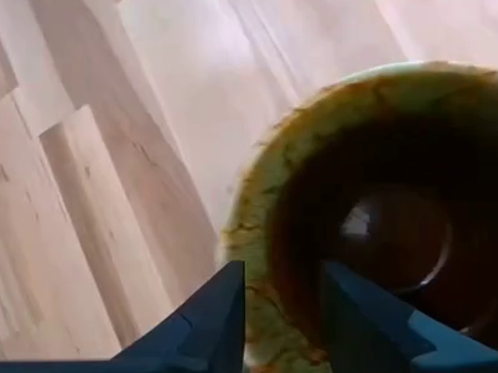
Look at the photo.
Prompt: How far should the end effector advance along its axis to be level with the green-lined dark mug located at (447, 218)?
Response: Roughly 7 centimeters

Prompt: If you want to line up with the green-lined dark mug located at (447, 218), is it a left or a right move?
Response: Right

